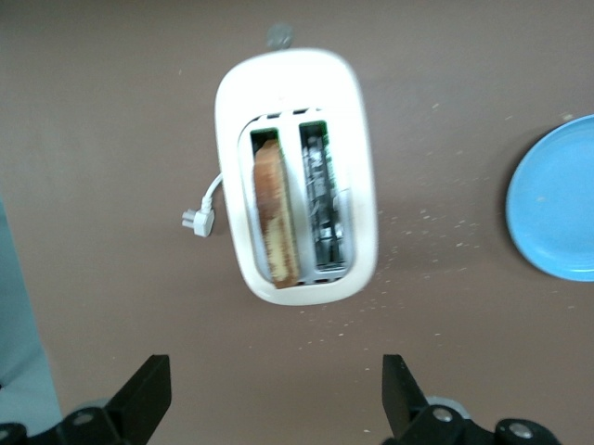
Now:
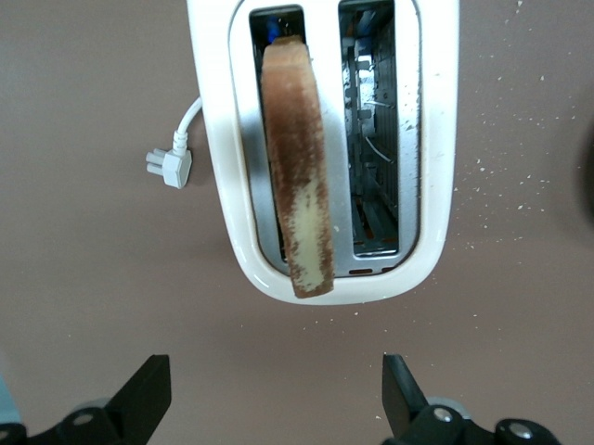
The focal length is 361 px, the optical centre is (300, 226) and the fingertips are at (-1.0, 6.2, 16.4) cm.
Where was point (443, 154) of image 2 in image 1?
[364, 204]
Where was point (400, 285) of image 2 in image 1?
[348, 288]
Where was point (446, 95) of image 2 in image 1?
[361, 171]
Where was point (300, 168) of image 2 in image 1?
[269, 211]
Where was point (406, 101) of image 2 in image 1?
[340, 175]
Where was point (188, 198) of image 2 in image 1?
[212, 245]
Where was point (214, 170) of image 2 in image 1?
[229, 218]
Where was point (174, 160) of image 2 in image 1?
[202, 217]
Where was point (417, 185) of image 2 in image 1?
[352, 224]
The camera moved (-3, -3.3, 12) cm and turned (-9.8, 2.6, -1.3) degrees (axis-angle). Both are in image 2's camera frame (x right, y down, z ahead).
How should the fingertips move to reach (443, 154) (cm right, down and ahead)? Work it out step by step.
Same point in image 1: (364, 204)
Lens distortion: small
Corrected for the turn = (364, 204) rotated by (9.8, -2.6, 1.3) degrees = (350, 142)
Parallax in x = 350 - 443 = -93 px
Pixels from centre = 350 - 300 = 50 px
Depth = (focal length * move right - pixels from centre * move ahead) / parallax = (361 * (-3) - 50 * 12) / (-93) = (-1083 - 600) / (-93) = -1683 / (-93) = 18.1 cm
Right of the camera = (x - centre x) * depth / focal length = (443 - 300) * 18.1 / 361 = 7.2 cm
Down from the camera = (y - centre y) * depth / focal length = (154 - 226) * 18.1 / 361 = -3.6 cm
From the fingertips = (right, down, depth) - fingertips = (7.2, -3.6, 18.1) - (-1.0, 6.2, 16.4) = (8.2, -9.8, 1.7) cm
Would closing now pinch that exact spot? no
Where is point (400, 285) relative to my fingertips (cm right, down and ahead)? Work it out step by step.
Same point in image 1: (348, 288)
Lens distortion: small
Corrected for the turn = (348, 288) rotated by (9.8, -2.6, 1.3) degrees = (330, 226)
Parallax in x = 330 - 400 = -70 px
Pixels from centre = 330 - 300 = 30 px
Depth = (focal length * move right - pixels from centre * move ahead) / parallax = (361 * (-3) - 30 * 12) / (-70) = (-1083 - 360) / (-70) = -1443 / (-70) = 20.6 cm
Right of the camera = (x - centre x) * depth / focal length = (400 - 300) * 20.6 / 361 = 5.7 cm
Down from the camera = (y - centre y) * depth / focal length = (285 - 226) * 20.6 / 361 = 3.4 cm
From the fingertips = (right, down, depth) - fingertips = (5.7, 3.4, 20.6) - (-1.0, 6.2, 16.4) = (6.7, -2.8, 4.2) cm
Would closing now pinch that exact spot? no
